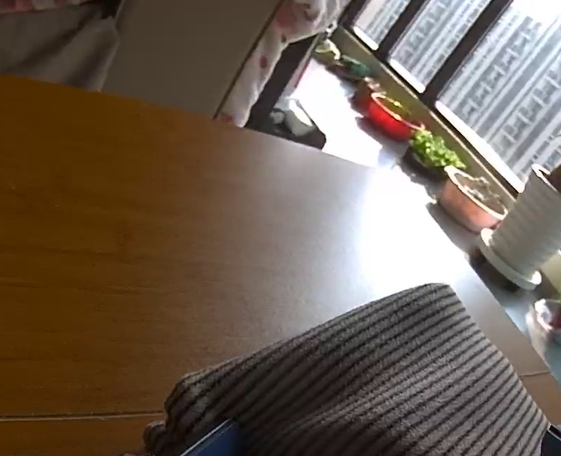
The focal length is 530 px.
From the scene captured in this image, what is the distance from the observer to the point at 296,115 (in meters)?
1.915

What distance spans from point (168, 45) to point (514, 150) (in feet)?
7.316

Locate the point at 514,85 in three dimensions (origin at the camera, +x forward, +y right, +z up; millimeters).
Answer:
(2564, 1208, 802)

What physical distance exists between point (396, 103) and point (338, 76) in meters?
0.504

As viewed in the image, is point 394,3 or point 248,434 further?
point 394,3

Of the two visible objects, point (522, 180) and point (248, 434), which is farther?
point (522, 180)

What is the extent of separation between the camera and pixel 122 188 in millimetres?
290

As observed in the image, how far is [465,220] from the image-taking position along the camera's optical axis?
2185 millimetres

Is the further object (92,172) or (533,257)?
(533,257)

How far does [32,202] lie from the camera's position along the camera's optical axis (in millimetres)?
244

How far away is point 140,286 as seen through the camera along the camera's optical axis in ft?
0.777

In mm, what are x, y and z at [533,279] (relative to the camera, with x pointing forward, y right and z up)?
(1899, 991, -186)

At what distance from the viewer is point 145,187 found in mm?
302

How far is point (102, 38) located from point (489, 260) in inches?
67.51

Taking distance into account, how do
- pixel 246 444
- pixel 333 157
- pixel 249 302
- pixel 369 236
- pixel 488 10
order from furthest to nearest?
pixel 488 10
pixel 333 157
pixel 369 236
pixel 249 302
pixel 246 444

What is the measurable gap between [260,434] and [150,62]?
0.746m

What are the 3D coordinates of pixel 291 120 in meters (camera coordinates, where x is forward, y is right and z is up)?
(1.900, 0.030, 0.390)

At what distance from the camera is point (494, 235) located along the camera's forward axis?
1.994 m

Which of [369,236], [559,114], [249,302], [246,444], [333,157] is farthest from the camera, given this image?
[559,114]

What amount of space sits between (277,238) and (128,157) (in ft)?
0.353

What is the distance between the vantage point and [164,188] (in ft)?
1.020

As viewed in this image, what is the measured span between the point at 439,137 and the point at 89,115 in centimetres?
266.8

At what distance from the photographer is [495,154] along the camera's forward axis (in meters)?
2.625
